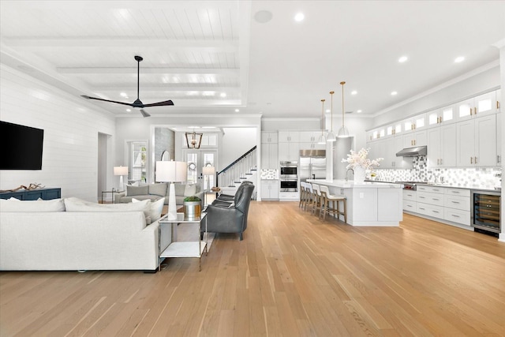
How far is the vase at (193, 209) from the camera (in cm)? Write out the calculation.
Endpoints: (192, 201), (192, 219)
Actual span ~ 23.3 cm
Span in pixels = 219 - 201 = 18 px
Focal length ~ 240 px
Depth = focal length * actual span / span in pixels = 240 * 23.3 / 18 = 310.7 cm
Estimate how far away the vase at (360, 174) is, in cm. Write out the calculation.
Endpoints: (359, 166), (359, 183)
Actual span ~ 39.9 cm
Span in pixels = 183 - 166 = 17 px
Depth = focal length * actual span / span in pixels = 240 * 39.9 / 17 = 563.3 cm
